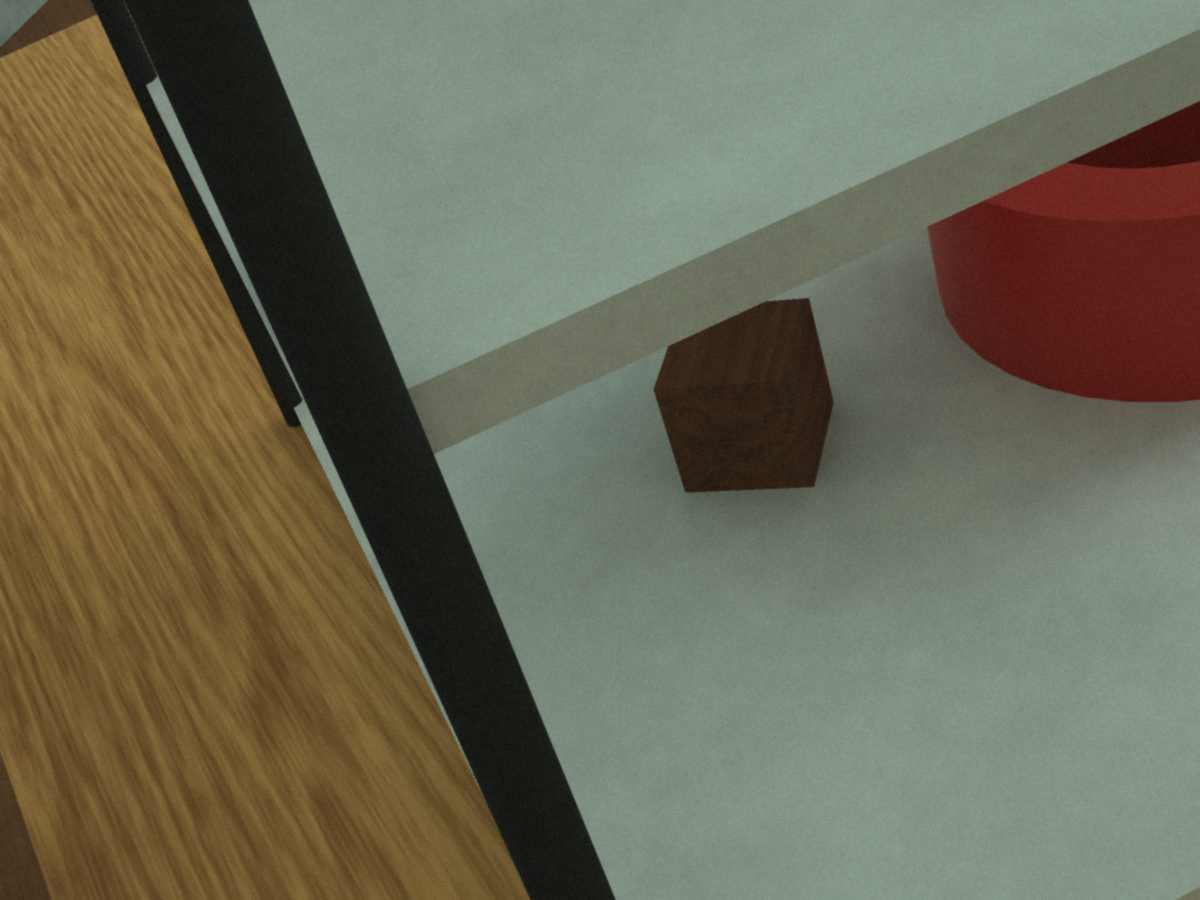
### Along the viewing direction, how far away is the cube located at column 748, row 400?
about 41.1 centimeters

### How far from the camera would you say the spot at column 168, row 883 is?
about 61.3 centimeters

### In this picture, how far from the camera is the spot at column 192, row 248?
about 95.4 centimeters

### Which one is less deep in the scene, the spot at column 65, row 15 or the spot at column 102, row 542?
the spot at column 102, row 542

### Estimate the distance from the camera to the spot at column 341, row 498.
about 73.7 centimeters

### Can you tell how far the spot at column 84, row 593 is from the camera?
about 74.9 centimeters

